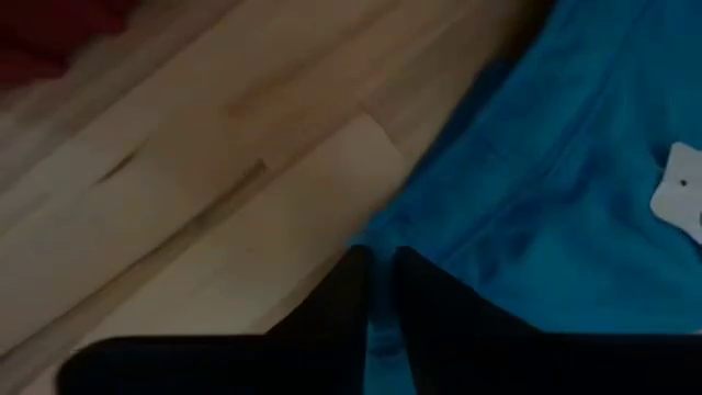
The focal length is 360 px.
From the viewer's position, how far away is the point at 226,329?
15.6 centimetres

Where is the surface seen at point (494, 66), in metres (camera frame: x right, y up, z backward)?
(0.064, 0.062, -0.162)

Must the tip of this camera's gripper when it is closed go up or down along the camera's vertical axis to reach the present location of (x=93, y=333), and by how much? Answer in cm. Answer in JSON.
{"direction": "down", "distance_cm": 3.7}

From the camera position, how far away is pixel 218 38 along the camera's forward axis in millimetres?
154

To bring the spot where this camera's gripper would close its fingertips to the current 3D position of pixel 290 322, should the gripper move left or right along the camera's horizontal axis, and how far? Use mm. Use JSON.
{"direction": "left", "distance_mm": 21}

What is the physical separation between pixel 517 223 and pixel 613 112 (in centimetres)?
6.7

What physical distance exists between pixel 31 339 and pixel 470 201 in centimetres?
19.4

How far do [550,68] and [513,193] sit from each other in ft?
0.178

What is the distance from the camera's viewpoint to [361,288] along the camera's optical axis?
0.257 ft

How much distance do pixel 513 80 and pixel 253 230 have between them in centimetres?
12.8

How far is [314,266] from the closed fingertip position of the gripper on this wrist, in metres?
0.058

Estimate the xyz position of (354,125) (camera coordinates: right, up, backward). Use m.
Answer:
(0.000, 0.034, -0.160)

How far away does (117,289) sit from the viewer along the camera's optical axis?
0.152 meters

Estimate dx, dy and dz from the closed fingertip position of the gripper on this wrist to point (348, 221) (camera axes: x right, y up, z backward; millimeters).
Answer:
(-13, 10, -50)

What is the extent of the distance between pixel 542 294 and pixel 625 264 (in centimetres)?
4.1

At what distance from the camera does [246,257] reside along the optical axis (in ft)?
0.513

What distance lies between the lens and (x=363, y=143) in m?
0.160

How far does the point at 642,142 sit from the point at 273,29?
172 millimetres

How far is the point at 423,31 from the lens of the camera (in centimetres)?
16.2

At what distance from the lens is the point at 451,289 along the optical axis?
2.97 inches

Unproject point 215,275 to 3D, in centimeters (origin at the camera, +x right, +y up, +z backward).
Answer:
(-6.1, -3.2, -15.5)

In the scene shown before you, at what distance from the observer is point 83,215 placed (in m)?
0.150
